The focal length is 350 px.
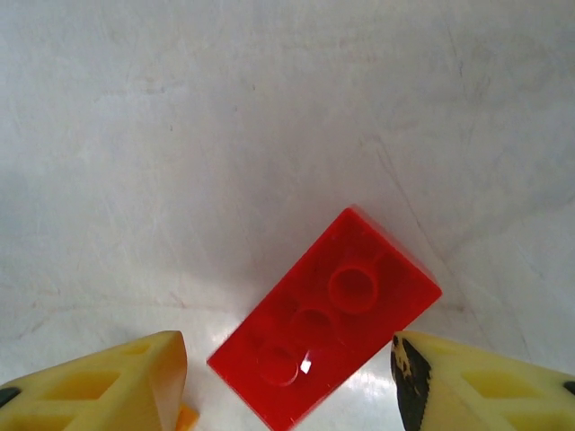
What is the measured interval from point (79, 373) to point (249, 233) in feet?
0.22

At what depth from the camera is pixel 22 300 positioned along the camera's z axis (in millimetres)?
158

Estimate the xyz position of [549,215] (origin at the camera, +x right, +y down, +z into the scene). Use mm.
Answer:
(75, 0, 98)

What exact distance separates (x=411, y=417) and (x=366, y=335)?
0.84 inches

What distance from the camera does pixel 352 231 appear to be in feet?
0.30

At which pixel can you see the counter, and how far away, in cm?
(269,108), 11.7 cm

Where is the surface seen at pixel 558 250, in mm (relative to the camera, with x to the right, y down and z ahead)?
(77, 9, 98)

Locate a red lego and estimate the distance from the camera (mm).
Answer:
(328, 314), 97 mm

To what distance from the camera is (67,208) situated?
0.14 meters

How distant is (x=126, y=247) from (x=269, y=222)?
0.200ft

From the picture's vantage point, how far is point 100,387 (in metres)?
0.07

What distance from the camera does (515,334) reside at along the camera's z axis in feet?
0.34

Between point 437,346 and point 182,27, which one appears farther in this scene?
point 182,27

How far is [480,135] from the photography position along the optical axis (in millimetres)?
101

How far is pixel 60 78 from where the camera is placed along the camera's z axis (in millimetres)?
139

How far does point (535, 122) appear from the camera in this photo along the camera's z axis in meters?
0.10

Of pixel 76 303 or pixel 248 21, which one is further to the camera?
pixel 76 303

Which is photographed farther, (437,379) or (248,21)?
(248,21)

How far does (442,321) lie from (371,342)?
29mm
